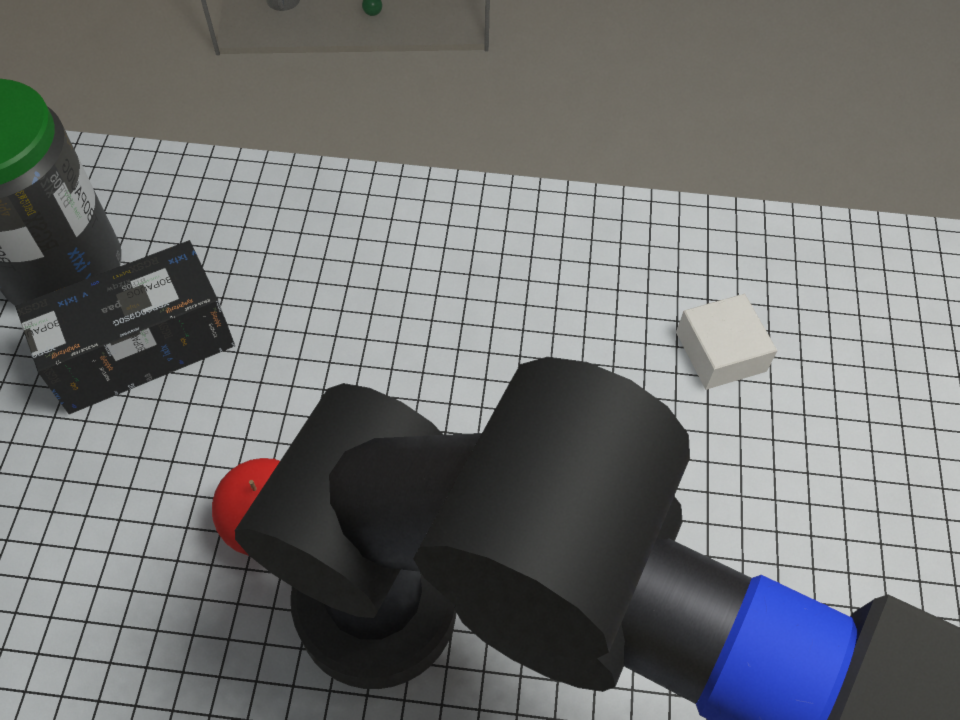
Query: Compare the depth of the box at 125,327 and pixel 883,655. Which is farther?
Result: The box at 125,327.
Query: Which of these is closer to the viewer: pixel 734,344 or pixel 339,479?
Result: Pixel 339,479.
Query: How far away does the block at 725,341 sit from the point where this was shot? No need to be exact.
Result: 67cm.
